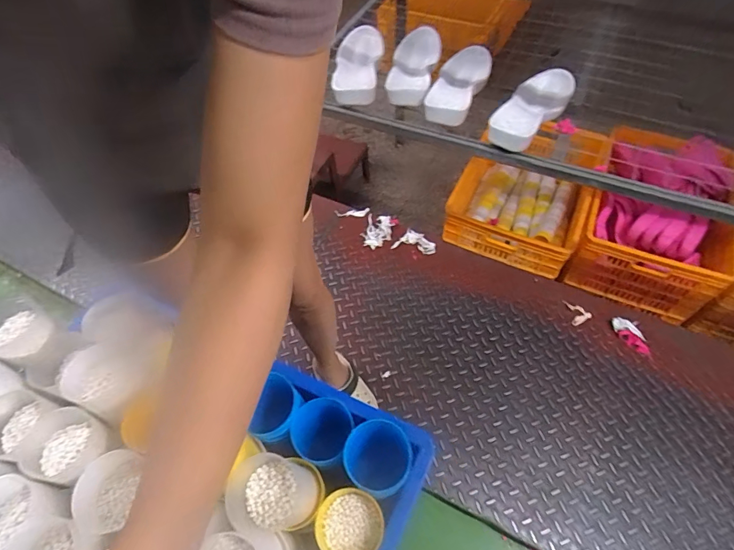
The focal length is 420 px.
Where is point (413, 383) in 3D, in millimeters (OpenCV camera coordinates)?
(117, 272, 1054)

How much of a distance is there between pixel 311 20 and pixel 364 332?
97.2 centimetres

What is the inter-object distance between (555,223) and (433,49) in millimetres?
758

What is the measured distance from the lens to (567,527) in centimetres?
86.8

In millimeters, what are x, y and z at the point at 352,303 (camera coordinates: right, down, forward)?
(-40, 82, 1191)

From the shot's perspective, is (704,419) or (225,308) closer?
(225,308)

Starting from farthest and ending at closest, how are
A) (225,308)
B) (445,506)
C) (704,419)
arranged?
(704,419)
(445,506)
(225,308)

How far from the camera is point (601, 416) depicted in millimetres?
975

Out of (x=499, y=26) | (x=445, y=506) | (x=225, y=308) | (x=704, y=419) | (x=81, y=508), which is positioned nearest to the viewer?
(x=225, y=308)

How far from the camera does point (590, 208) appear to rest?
4.504ft

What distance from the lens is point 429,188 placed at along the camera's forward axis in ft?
6.304

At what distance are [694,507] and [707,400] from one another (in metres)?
0.254

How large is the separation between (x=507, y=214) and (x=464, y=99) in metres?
0.696

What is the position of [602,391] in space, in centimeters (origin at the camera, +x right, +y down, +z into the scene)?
(56.8, 28.1, 100.3)

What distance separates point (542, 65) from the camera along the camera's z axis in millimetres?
1140

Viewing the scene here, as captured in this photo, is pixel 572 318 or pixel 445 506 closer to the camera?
pixel 445 506

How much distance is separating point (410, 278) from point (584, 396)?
0.534 m

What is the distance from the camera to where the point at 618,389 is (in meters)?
1.005

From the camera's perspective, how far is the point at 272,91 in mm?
220

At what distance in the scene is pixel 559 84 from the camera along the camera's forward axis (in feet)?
3.352

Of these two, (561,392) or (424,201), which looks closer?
(561,392)

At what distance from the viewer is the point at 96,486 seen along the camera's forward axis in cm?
36.8

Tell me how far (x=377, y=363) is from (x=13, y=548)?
811mm
